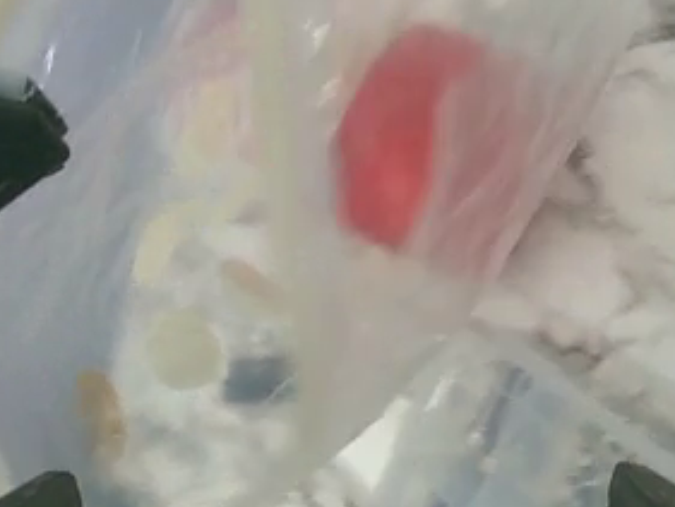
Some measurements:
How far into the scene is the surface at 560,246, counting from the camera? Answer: Maybe 15.0 inches.
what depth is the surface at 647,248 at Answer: About 13.8 inches.
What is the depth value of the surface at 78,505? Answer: The depth is 5.7 inches.
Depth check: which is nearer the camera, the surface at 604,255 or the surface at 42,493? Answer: The surface at 42,493, by the look of it.
